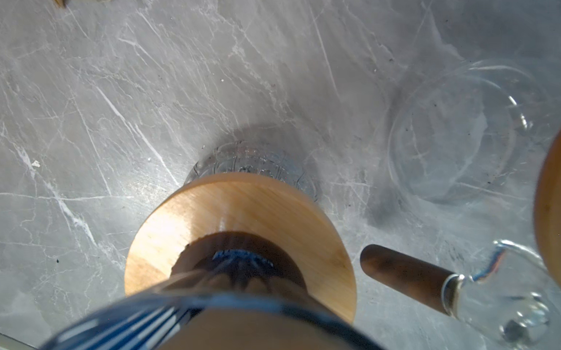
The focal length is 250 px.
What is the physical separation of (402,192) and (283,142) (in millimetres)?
105

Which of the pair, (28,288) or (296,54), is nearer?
(296,54)

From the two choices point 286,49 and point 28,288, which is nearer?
point 286,49

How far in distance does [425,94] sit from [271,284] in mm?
178

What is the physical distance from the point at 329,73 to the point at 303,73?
0.76 inches

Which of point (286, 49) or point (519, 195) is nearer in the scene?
point (286, 49)

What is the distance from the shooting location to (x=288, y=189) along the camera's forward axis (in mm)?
103

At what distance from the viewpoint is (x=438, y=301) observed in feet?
0.443

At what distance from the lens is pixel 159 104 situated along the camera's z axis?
0.615 feet

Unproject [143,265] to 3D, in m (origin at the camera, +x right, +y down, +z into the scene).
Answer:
(-0.059, 0.036, 0.103)

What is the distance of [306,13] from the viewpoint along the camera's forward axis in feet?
0.564

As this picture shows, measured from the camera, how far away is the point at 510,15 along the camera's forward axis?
0.176 m

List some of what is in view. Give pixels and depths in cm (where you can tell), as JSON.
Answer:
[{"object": "clear glass bowl", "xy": [455, 133]}, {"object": "wooden-handled glass scoop", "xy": [406, 275]}, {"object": "brown coffee filter", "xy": [250, 344], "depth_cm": 4.9}, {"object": "round wooden collar", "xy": [239, 208], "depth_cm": 9.8}]

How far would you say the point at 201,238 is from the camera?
0.327ft

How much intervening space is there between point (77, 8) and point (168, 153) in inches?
4.87

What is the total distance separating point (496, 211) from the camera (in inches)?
8.55

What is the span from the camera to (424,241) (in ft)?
0.735

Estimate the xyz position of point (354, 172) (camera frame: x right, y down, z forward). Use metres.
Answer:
(0.059, -0.002, 0.206)
